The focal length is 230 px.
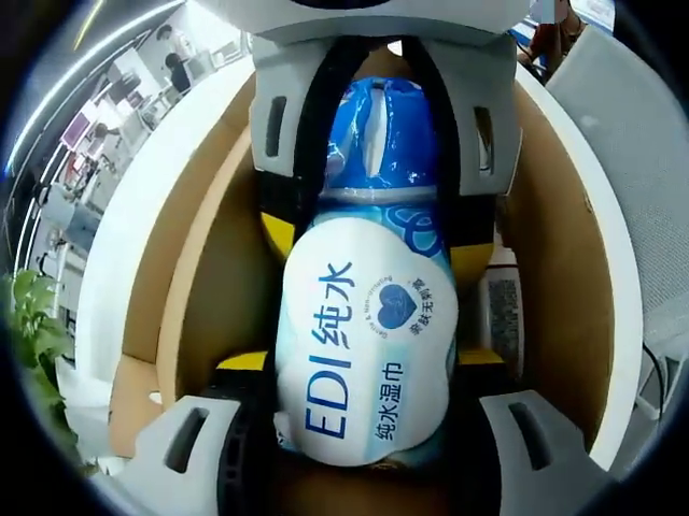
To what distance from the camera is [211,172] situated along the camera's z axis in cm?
21.2

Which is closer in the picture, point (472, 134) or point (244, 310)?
point (472, 134)

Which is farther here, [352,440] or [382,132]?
[382,132]

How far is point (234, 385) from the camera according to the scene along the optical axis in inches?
2.54

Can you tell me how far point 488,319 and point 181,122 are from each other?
29.54 inches

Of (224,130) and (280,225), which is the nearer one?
(280,225)

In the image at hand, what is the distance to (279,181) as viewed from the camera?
9.4 centimetres

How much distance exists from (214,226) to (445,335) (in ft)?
0.333

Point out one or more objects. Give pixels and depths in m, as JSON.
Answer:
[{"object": "open shoe box", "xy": [205, 269], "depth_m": 0.076}]

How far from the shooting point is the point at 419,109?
0.132 meters

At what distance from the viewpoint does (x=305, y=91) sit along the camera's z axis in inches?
2.66

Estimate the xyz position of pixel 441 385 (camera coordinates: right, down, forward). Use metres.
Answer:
(0.033, 0.051, 0.070)

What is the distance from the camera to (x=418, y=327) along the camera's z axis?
0.259 feet

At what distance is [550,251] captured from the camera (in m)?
0.081

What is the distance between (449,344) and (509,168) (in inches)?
2.75

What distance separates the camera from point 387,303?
3.29 inches

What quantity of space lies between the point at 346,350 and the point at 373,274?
3.2 centimetres

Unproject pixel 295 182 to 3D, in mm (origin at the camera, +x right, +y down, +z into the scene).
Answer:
(-25, -28, 92)
